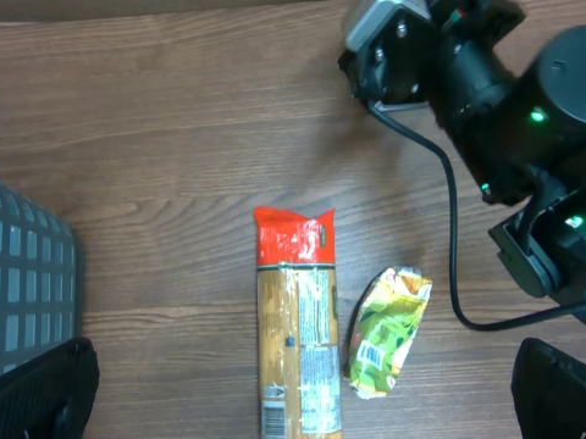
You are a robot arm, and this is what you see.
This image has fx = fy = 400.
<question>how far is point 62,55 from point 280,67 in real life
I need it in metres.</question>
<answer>0.283</answer>
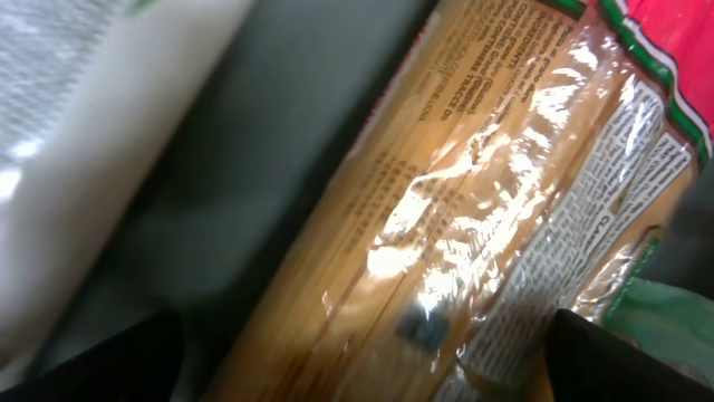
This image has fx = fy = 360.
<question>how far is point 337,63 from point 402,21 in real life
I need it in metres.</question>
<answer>0.023</answer>
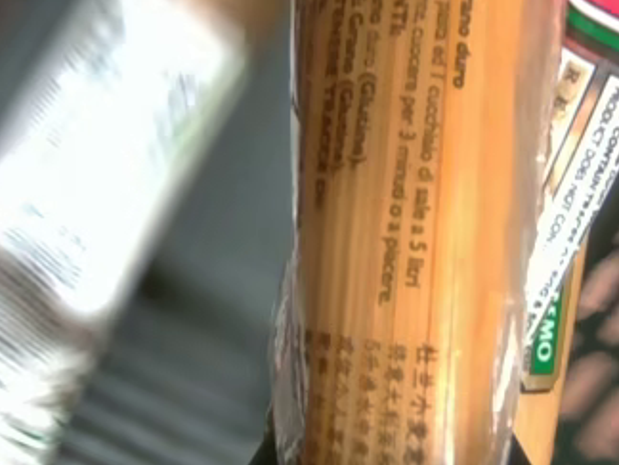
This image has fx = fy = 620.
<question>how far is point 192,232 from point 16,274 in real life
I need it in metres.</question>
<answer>0.063</answer>
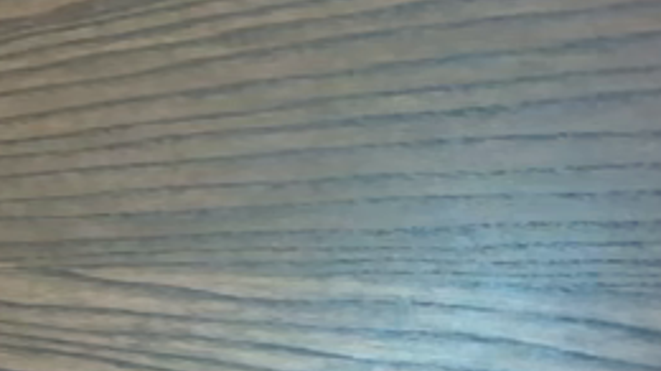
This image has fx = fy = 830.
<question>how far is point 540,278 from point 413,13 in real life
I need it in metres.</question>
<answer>0.094</answer>
